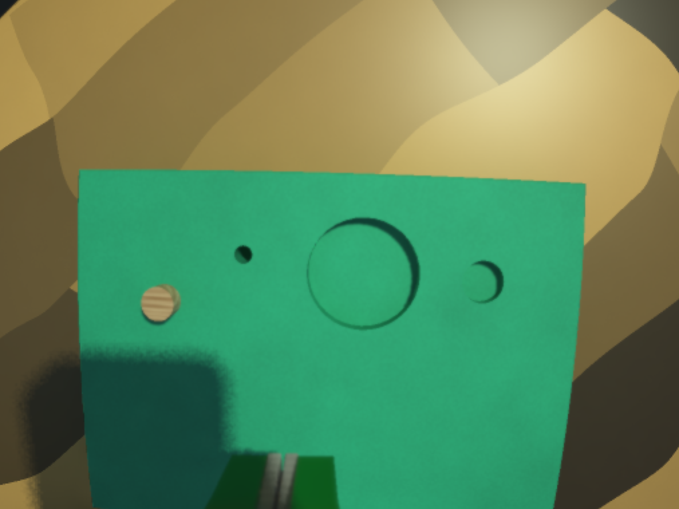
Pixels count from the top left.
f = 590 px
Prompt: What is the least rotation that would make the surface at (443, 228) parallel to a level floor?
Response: around 0°

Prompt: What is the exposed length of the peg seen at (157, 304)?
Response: around 6 mm

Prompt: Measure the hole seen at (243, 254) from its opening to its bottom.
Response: around 9 mm

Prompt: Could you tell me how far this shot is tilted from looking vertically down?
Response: around 5°

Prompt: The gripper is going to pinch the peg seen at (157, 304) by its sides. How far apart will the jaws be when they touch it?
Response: around 9 mm

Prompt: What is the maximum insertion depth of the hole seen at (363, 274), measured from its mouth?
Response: around 5 mm

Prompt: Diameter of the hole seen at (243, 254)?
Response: around 5 mm

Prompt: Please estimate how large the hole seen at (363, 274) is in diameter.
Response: around 28 mm

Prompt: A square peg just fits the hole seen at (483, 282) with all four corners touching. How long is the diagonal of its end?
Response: around 11 mm

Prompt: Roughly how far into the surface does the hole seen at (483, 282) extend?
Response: around 4 mm

